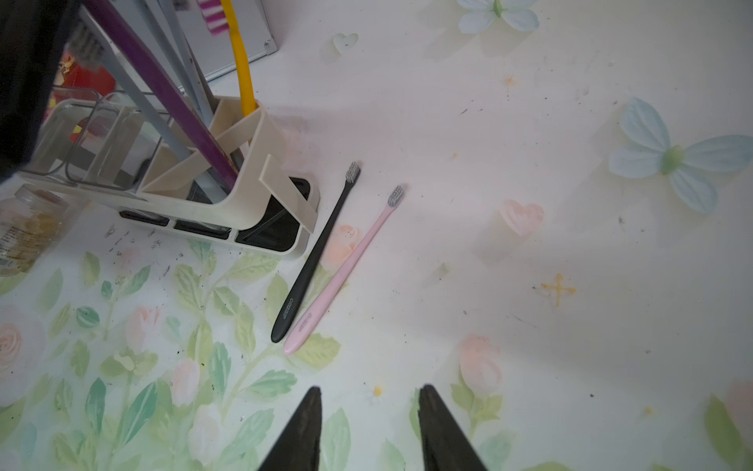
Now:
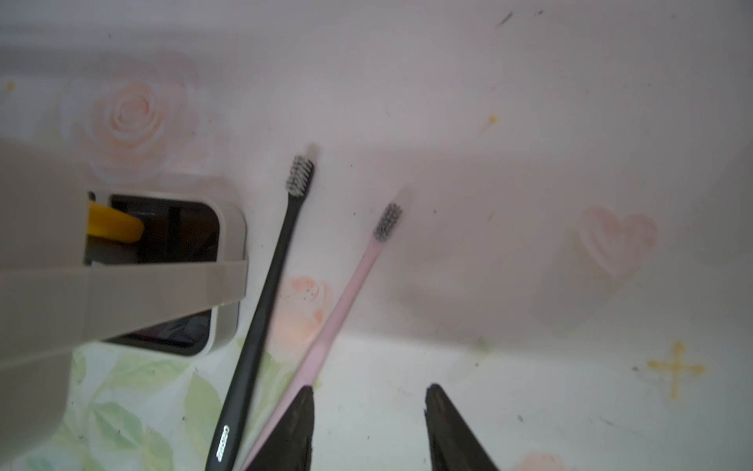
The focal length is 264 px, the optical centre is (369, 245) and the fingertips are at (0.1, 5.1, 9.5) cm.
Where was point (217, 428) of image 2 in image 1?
[285, 301]
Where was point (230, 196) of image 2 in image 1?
[314, 182]
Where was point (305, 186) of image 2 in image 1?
[355, 178]
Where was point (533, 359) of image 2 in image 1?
[473, 278]
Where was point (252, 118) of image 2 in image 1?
[332, 146]
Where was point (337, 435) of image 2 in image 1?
[354, 315]
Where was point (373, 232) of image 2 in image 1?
[388, 201]
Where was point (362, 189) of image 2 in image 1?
[384, 182]
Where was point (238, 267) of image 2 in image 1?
[313, 214]
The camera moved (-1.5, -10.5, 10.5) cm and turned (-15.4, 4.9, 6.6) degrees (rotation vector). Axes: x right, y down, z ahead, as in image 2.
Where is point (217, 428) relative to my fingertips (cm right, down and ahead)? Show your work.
Match in image 1: (285, 301)
Lens distortion: small
Without the rotation = (285, 301) rotated by (15.4, -4.9, -6.6) degrees = (265, 241)
Shift in y = 241 - 428 = -187 px
Pixels from centre = 241 - 245 = -4 px
Depth = (focal length × move down - pixels from centre × move ahead) / shift = (264 × (-10.5) - (-4) × 10.5) / (-187) = (-2772 - (-42)) / (-187) = -2730 / (-187) = 14.6 cm
Right of the camera ≈ -8.4 cm
Down from the camera ≈ 9.4 cm
Offset = (right, down, depth) - fingertips = (-8.4, 9.4, 14.6) - (0.1, 5.1, 9.5) = (-8.5, 4.3, 5.1) cm
Between the fingers? no
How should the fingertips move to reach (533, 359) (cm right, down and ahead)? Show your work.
Match in image 1: (473, 278)
Lens distortion: small
Without the rotation = (473, 278) rotated by (15.4, -4.9, -6.6) degrees = (447, 196)
Shift in y = 196 - 359 = -163 px
Pixels from centre = 196 - 245 = -49 px
Depth = (focal length × move down - pixels from centre × move ahead) / shift = (264 × (-10.5) - (-49) × 10.5) / (-163) = (-2772 - (-514.5)) / (-163) = -2257.5 / (-163) = 13.8 cm
Right of the camera ≈ 8.5 cm
Down from the camera ≈ 5.6 cm
Offset = (right, down, depth) - fingertips = (8.5, 5.6, 13.8) - (0.1, 5.1, 9.5) = (8.4, 0.5, 4.3) cm
Between the fingers? no
